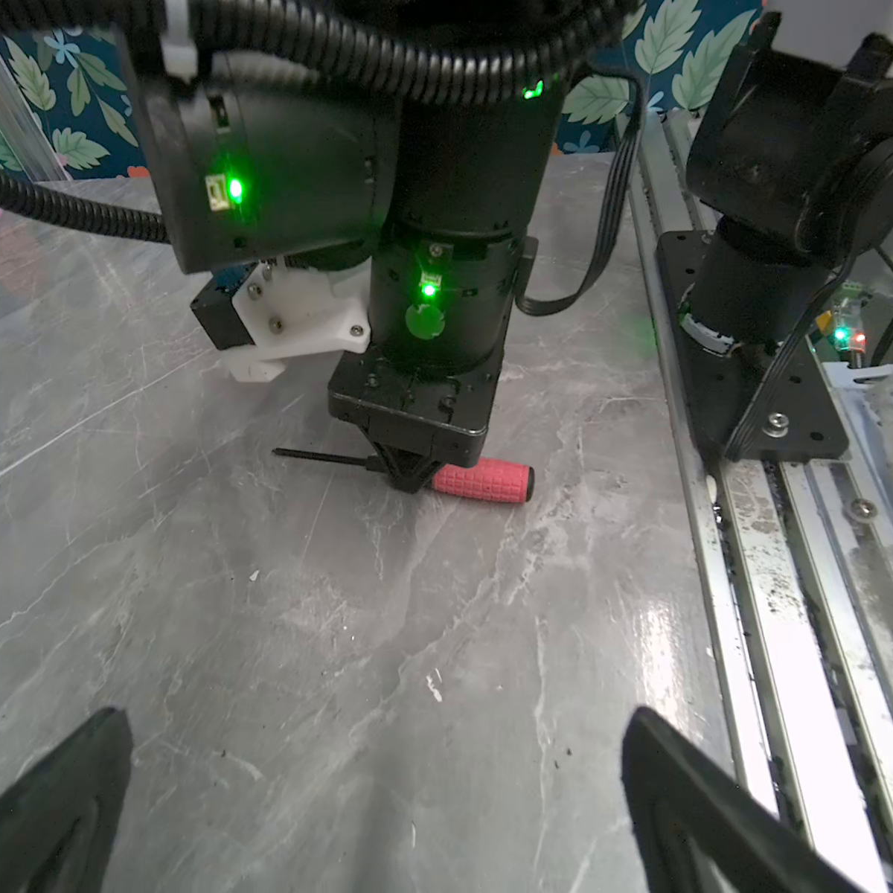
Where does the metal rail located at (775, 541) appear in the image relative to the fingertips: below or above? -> above
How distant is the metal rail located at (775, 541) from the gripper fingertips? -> 10.0 inches
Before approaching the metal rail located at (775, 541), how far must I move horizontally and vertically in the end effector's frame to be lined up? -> right: 7.8 inches / down: 2.6 inches
